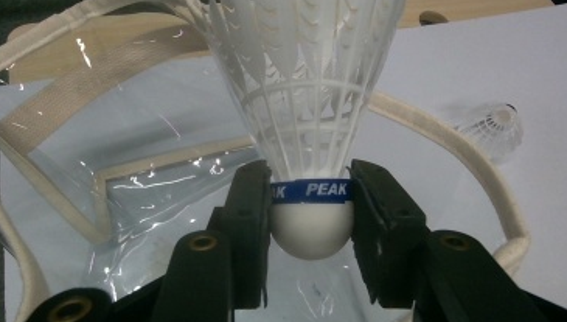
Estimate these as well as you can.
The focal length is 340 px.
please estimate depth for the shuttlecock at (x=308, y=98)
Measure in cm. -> Around 9.0 cm.
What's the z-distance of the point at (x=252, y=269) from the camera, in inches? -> The depth is 2.9 in.
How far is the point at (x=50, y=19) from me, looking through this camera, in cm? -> About 21.4 cm from the camera.
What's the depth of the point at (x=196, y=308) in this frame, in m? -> The camera is 0.053 m from the point at (x=196, y=308).
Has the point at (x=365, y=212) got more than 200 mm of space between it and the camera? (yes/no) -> no
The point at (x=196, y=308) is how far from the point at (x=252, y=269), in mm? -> Best guess: 23 mm.
